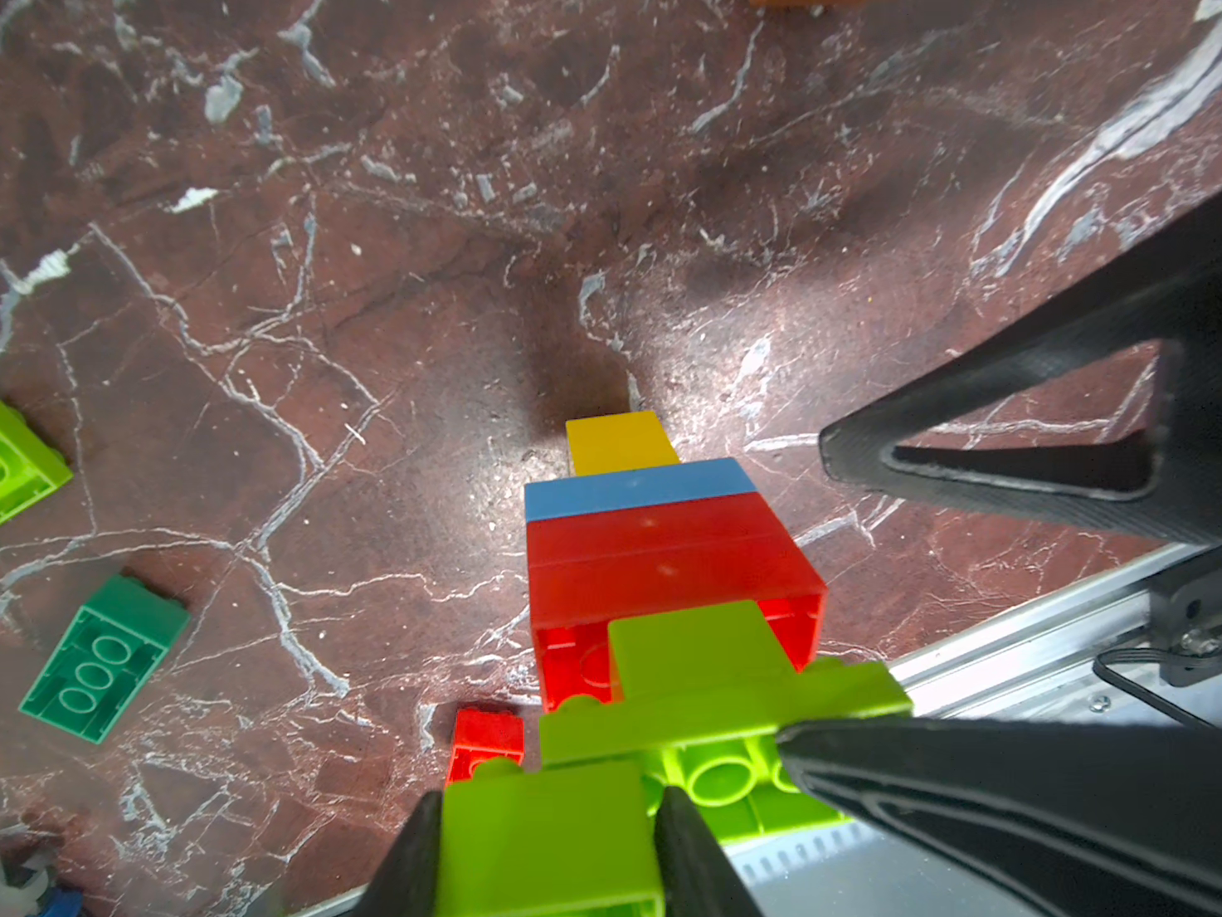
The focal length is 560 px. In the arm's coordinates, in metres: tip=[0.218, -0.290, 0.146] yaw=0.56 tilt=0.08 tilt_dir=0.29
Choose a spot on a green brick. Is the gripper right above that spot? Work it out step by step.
Green brick: pixel (129, 624)
Where the gripper would land: (552, 811)
Gap right in the image ≈ -0.148 m
Gap up in the image ≈ -0.046 m, ignoring height (the point only appears above the landing spot because of the viewpoint)
Image right, in the arm's axes = (cos(yaw), sin(yaw)) = (cos(0.56), sin(0.56)) = (0.847, 0.531)
Image up, in the arm's axes = (-sin(yaw), cos(yaw)) = (-0.531, 0.847)
Move = gap right × image right + gap up × image up = -0.148 × (0.847, 0.531) + (-0.046) × (-0.531, 0.847) = (-0.101, -0.118) m
Goal = tip + move = (0.218, -0.290) + (-0.101, -0.118) = (0.117, -0.408) m
Length of the move = √((-0.101)² + (-0.118)²) = 0.155 m
Lined up (within 0.02 m)? 0.155 ≥ 0.02, so no
